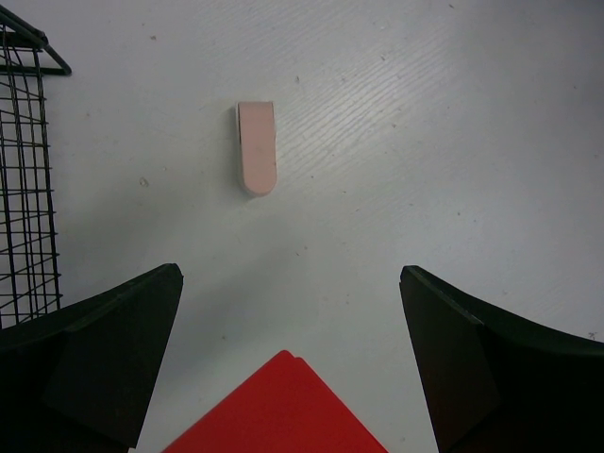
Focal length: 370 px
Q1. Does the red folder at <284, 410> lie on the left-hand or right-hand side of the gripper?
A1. Confirmed: left.

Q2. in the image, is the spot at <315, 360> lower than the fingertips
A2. Yes.

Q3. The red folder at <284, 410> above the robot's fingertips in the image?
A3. No.

